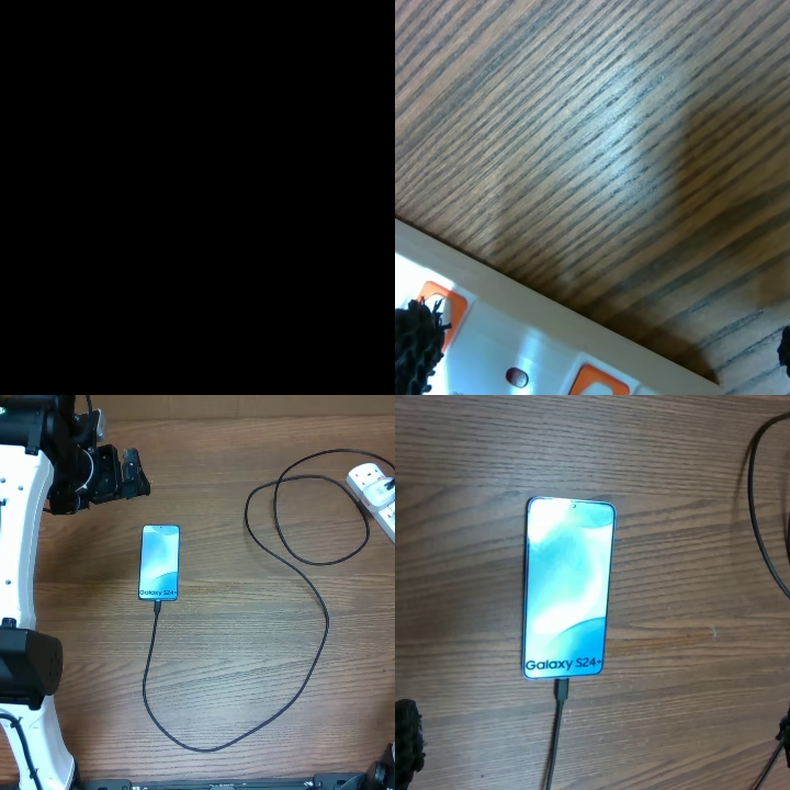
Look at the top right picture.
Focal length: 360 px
Query: Right or left: which way to slide the gripper toward the white strip at (526, 328)?
Result: Left.
Query: How far forward along the gripper's axis does the white strip at (526, 328) sit relative to the gripper's fingertips?
Result: 0.6 centimeters.
